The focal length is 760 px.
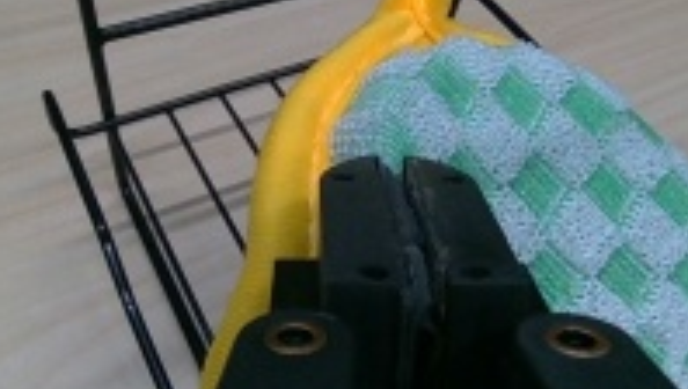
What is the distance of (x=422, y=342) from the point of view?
3.37 inches

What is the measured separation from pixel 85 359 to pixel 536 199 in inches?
5.47

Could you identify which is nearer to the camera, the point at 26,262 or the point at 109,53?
the point at 26,262

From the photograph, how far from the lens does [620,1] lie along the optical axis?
350 mm

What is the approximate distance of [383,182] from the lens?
0.109 metres

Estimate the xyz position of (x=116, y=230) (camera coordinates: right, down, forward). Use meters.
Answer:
(-0.074, 0.012, 0.245)

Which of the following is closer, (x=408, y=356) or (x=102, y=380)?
(x=408, y=356)

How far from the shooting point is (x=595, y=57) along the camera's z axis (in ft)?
1.057

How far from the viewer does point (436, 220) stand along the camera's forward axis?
3.65 inches

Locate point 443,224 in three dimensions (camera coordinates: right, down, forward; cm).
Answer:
(1.2, 0.4, 9.2)

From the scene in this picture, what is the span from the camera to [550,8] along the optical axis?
342 millimetres

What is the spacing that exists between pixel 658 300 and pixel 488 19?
0.699 feet

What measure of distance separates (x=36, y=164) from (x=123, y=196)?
0.035m

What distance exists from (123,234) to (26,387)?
0.057 meters

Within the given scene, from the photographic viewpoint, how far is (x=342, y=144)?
0.137 m

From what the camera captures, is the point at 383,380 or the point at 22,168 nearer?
the point at 383,380

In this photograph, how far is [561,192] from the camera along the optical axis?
149 mm

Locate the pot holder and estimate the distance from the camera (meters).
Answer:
(564, 237), 0.145 meters
